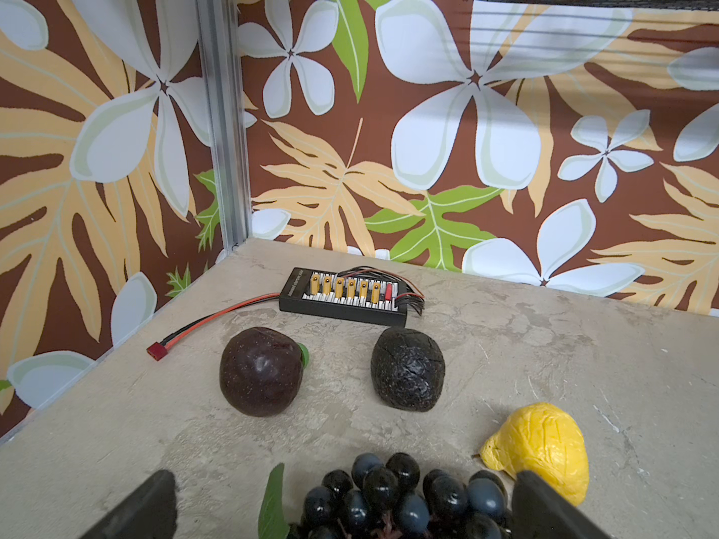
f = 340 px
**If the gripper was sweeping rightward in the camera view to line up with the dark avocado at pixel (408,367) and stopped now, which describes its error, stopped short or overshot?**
Stopped short

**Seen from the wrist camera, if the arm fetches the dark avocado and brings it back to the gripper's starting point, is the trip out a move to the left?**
No

